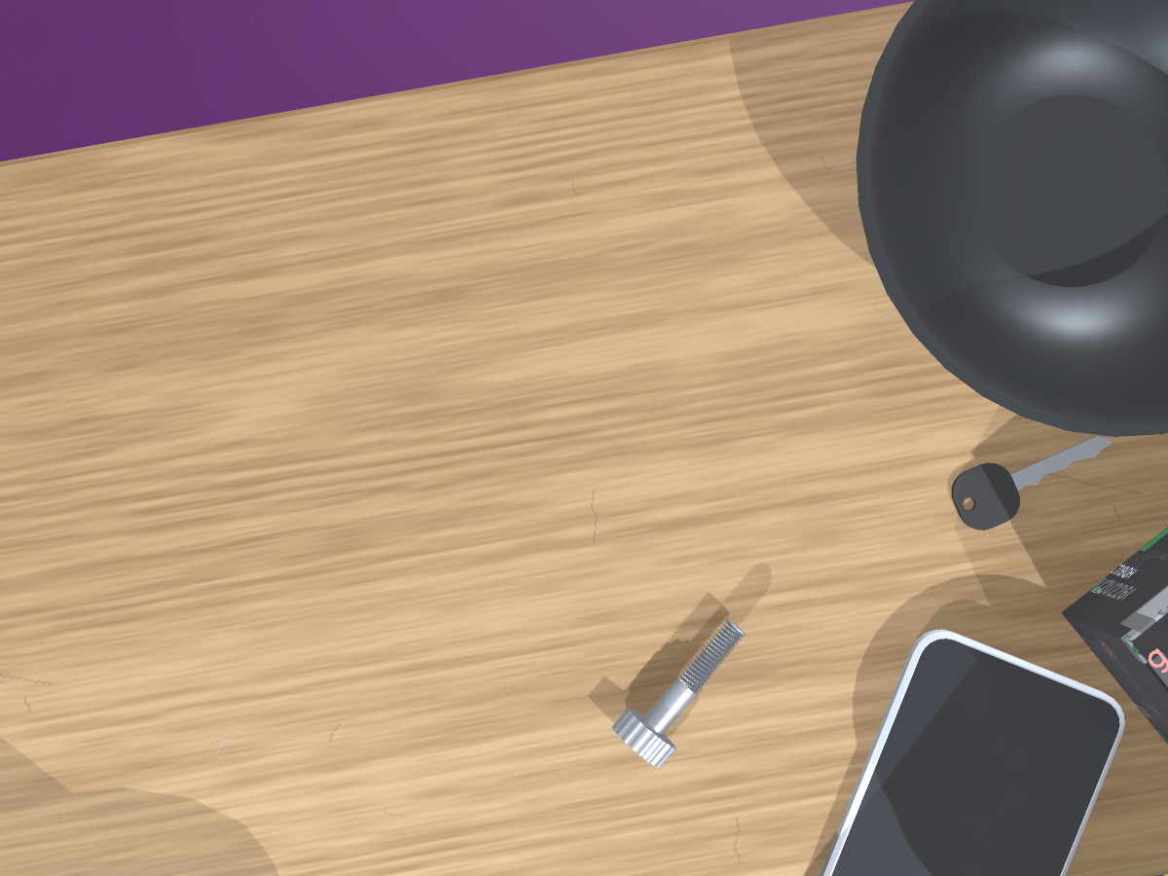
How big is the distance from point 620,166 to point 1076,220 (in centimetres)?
14.1

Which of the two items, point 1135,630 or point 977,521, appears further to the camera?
point 977,521

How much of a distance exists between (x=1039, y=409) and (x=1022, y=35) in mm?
120

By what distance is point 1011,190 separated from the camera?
57.0 cm

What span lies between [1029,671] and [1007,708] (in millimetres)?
13

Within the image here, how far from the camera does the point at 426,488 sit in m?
0.576

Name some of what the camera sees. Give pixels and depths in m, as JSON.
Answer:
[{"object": "bolt", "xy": [675, 701], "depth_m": 0.564}]

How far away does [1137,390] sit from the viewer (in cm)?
54.3

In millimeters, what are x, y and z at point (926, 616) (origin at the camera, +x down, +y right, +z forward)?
(55, 106, 577)

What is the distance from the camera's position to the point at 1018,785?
1.868 ft

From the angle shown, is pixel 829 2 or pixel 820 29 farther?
pixel 829 2

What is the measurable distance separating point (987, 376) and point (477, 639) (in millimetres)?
175

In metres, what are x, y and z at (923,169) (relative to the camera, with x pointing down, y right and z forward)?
(-0.081, 0.102, 0.562)

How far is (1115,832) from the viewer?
578 mm

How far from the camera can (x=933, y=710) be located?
0.569m

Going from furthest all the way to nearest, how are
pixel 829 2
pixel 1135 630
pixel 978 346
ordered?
pixel 829 2 > pixel 978 346 > pixel 1135 630

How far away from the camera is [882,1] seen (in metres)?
1.300

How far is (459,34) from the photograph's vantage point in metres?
1.300
